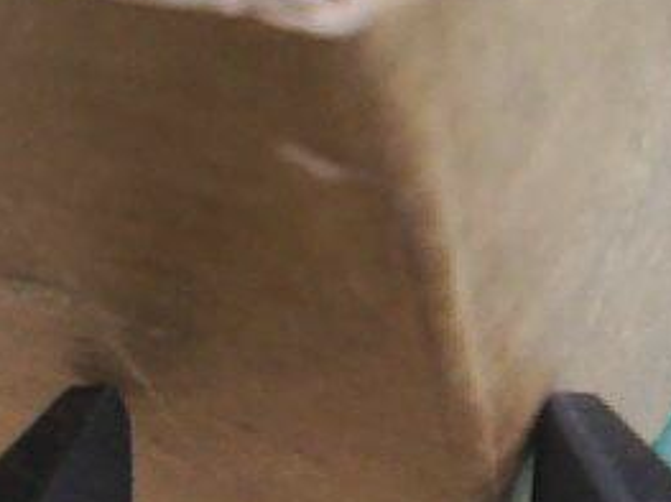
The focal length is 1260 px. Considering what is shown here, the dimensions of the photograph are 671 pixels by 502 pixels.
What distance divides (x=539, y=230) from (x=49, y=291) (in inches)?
1.60

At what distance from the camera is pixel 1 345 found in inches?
4.77

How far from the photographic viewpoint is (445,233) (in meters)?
0.08

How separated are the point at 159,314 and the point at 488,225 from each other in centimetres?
3.0

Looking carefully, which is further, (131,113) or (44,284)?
(44,284)

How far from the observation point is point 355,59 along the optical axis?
0.210 feet

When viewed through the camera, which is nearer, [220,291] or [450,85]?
[450,85]

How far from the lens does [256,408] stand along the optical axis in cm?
11.4

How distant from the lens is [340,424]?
0.11 meters

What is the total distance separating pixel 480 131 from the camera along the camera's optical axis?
77mm

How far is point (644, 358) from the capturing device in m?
0.17

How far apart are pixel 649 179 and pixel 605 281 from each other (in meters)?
0.01

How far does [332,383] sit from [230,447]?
26 mm

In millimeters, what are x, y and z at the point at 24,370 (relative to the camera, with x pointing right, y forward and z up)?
(-31, 126, -12)

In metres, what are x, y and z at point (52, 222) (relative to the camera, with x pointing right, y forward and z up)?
(-0.021, 0.093, 0.002)

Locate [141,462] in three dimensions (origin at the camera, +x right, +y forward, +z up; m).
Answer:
(-0.022, 0.142, -0.023)

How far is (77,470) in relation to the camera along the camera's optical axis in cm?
10.1

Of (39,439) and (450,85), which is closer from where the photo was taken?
(450,85)

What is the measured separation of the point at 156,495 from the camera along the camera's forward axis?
0.15m

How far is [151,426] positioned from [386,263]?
54 millimetres
